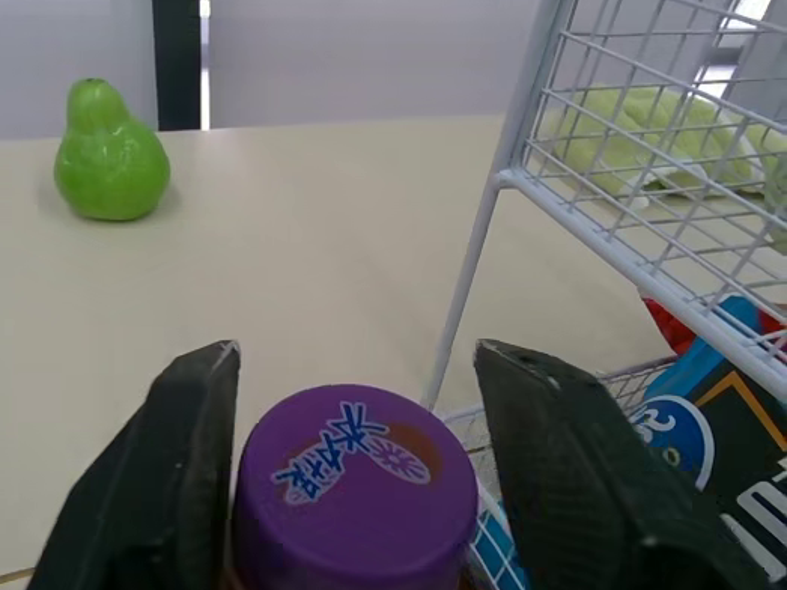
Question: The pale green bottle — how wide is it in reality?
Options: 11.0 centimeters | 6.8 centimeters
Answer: 6.8 centimeters

